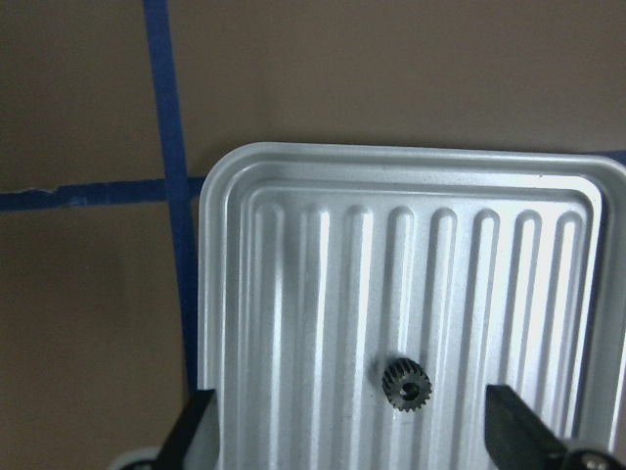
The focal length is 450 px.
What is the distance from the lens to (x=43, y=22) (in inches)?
7.45

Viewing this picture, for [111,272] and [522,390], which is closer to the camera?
[111,272]

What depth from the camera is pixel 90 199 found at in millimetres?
201

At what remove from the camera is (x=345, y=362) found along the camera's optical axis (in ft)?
0.716

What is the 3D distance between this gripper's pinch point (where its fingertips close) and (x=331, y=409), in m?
0.067

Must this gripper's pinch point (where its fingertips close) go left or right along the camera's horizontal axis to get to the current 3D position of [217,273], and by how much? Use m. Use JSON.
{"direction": "left", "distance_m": 0.055}

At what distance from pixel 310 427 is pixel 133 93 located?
174 millimetres

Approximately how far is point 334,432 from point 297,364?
0.039m

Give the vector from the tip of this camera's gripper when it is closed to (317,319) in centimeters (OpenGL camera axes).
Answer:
(-1.1, 1.8, -5.4)

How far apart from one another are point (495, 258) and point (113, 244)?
176 millimetres

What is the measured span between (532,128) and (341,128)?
0.088m

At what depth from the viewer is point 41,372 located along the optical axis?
0.211 meters

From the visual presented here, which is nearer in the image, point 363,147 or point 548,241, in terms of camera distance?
point 363,147

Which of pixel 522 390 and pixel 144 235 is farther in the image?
pixel 522 390

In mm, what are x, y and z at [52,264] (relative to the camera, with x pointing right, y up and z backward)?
(-118, -13, -204)

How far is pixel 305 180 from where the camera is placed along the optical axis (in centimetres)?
20.4

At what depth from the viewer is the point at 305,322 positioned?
0.702 ft

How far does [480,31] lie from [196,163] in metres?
0.139

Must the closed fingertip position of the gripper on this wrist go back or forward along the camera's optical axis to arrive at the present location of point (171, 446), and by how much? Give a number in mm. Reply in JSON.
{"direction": "back", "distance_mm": 47}

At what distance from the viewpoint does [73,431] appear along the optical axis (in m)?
0.216

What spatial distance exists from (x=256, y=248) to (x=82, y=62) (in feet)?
0.355

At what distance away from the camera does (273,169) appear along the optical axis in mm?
203

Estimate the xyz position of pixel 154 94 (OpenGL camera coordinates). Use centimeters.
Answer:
(-6.9, 6.1, -19.6)

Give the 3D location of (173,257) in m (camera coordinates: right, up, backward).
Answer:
(-0.064, -0.010, -0.207)

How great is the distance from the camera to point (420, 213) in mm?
210
